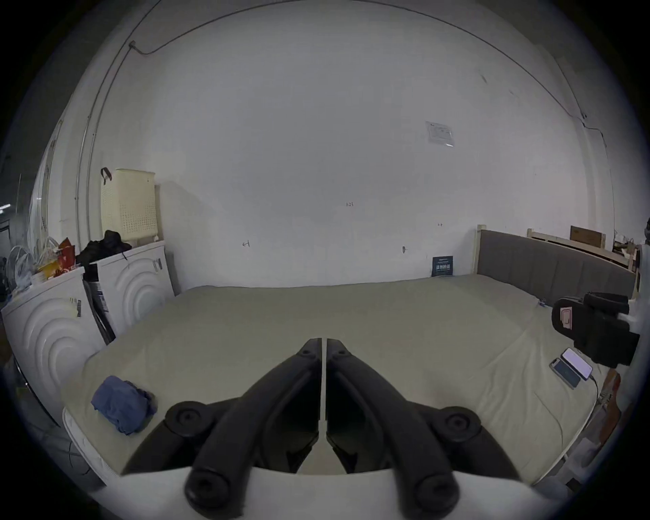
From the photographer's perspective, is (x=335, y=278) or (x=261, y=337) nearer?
(x=261, y=337)

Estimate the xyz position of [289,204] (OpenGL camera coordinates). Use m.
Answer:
(-0.207, 0.323, -1.058)

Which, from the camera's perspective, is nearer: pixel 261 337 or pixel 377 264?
pixel 261 337

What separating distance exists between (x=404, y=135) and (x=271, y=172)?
848 mm

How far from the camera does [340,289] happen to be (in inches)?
40.50

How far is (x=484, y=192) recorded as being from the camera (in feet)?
3.393

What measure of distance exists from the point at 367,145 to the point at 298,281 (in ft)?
3.029

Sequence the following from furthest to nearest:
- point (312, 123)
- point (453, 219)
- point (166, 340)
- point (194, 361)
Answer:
point (453, 219)
point (312, 123)
point (166, 340)
point (194, 361)

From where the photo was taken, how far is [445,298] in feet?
2.600

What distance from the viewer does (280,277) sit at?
1.150m

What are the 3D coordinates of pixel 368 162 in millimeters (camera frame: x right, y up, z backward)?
(248, 573, -1008)

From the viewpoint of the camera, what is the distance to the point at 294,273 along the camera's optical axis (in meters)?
1.146

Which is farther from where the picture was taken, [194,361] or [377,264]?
[377,264]

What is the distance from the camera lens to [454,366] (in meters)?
0.399

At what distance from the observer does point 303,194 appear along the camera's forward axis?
1.046 m

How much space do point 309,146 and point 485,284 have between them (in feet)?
4.250

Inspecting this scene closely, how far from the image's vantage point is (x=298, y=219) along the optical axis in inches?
42.39

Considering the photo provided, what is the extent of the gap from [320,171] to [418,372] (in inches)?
41.08

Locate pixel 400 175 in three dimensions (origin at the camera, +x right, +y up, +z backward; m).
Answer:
(0.451, 0.511, -1.025)

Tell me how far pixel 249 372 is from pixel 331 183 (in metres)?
0.981

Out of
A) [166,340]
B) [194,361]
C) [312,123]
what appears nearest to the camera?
[194,361]

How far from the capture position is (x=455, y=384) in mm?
341

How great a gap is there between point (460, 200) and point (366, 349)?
46.03 inches
